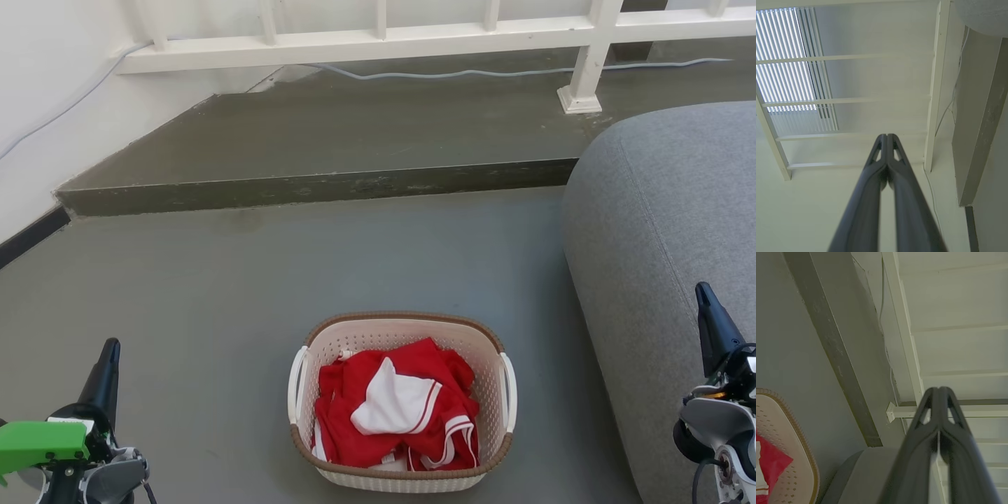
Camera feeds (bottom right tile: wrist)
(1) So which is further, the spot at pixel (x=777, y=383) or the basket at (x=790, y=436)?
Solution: spot at pixel (x=777, y=383)
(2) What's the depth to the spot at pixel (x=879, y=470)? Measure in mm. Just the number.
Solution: 692
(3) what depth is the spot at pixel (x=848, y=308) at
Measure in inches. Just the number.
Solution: 32.1
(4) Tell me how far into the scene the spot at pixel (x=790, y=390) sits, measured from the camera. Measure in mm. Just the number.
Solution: 671
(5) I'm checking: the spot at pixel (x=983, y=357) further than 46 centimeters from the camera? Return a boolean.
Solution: True
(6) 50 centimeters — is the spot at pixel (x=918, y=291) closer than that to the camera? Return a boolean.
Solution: False
